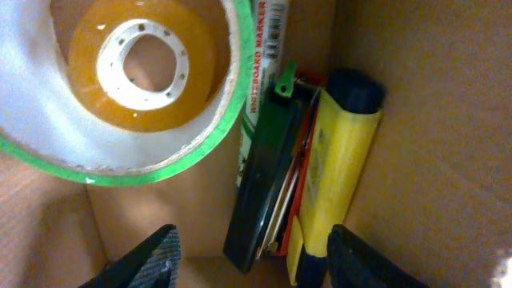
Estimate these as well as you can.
Input: If a crop mistakenly cut the dark cap at (355, 92) out of the photo, which half was kept, right or left?
Output: left
Input: Suppose you stand behind the camera facing the same way. Which shoulder, left or right, is the green tape roll at (119, 104) farther from?
Output: right
Input: Scrolling through this picture from its upper end, which of the green tape roll at (119, 104) or the whiteboard marker at (270, 33) do you come across first?
Output: the whiteboard marker
Input: Which direction, left or right, should a viewer glance to move from the green tape roll at (119, 104) over to the whiteboard marker at (270, 33) in this picture?
Output: right
Input: On a mirror-reversed display of this view, which side of the dark cap at (355, 92) would the whiteboard marker at (270, 33) show up on, left or right?
Output: right
Input: Ranked by vertical place in the image, with rank 1 nearest the top edge, which of the whiteboard marker at (270, 33) or the green tape roll at (119, 104) has the lower-numbered rank?
Output: the whiteboard marker
